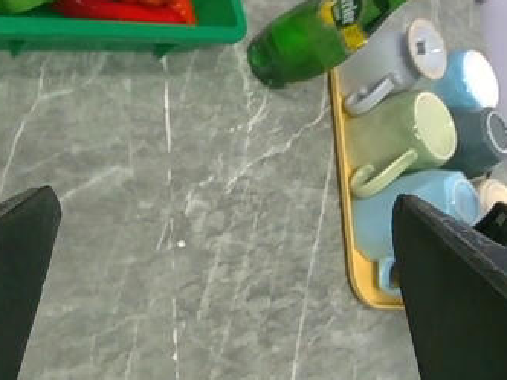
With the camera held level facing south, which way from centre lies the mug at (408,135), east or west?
West.
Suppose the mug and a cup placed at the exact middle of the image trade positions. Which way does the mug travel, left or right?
Left.
